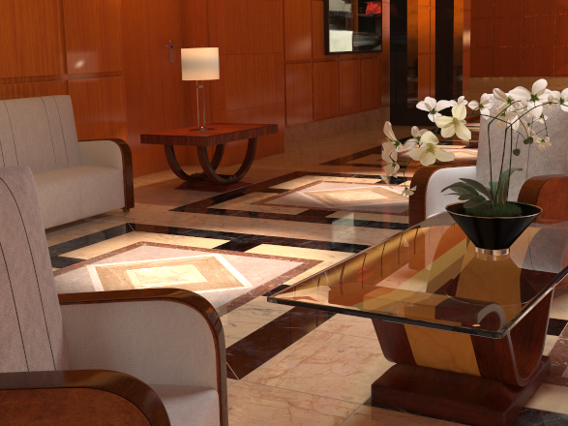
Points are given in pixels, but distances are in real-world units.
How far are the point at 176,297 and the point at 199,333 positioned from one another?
0.11 meters

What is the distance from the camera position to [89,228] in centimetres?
613

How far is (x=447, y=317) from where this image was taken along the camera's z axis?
96.1 inches

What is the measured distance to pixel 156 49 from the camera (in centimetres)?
877

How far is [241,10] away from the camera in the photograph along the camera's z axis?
923 centimetres

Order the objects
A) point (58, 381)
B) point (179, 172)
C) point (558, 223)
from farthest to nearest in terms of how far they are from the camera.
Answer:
point (179, 172), point (558, 223), point (58, 381)

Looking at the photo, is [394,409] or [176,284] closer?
[394,409]

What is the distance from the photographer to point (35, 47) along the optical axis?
22.0 ft

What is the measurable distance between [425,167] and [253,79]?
5213mm

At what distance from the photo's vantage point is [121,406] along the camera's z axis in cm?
168

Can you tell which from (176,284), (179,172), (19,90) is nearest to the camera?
(176,284)

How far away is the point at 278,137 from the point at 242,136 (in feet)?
8.57

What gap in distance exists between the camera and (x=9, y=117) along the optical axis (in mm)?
6072

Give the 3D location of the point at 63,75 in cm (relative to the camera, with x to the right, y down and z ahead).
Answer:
(-185, -115, 705)

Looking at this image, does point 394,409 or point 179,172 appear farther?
point 179,172

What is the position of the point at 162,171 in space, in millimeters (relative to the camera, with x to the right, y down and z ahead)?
(-1286, -434, 8968)

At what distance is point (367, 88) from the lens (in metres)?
13.0

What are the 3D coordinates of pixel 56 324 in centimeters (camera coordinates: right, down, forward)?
(-59, 29, 222)

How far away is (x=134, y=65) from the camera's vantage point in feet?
27.8

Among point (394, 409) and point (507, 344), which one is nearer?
point (507, 344)

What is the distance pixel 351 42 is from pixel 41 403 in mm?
10963

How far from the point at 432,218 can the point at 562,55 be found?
20913mm

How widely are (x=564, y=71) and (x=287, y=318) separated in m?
21.0
